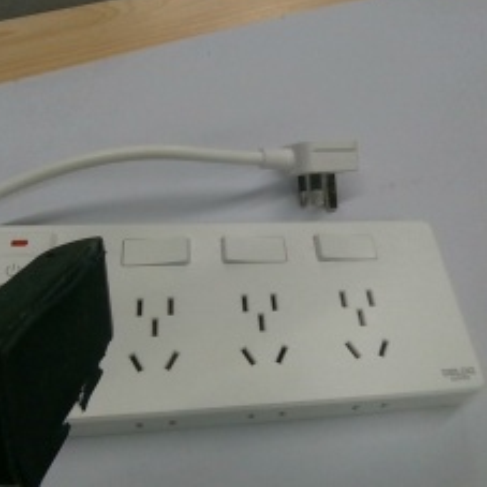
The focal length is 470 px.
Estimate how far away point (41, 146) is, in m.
0.266
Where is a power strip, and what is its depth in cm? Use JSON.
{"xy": [286, 320], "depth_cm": 19.8}
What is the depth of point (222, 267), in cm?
20.8
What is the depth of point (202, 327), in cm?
19.1
